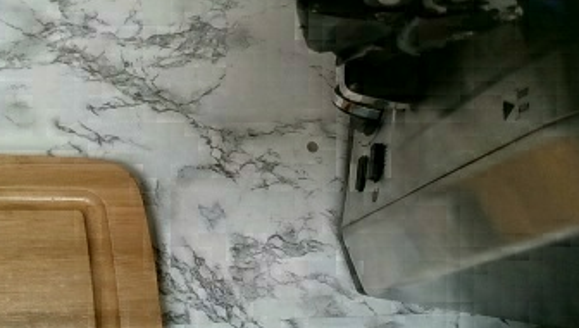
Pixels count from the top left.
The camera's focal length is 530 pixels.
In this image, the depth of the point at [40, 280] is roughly 21 cm.
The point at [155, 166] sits 26 cm from the camera.
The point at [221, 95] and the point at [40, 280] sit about 12 cm from each other.
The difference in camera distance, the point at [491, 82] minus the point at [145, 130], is -11 cm.
